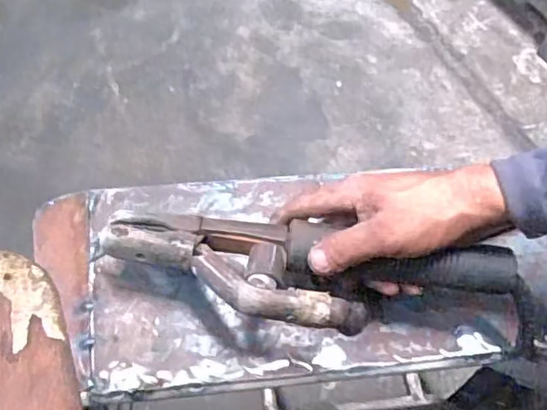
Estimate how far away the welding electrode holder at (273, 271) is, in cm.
45.3
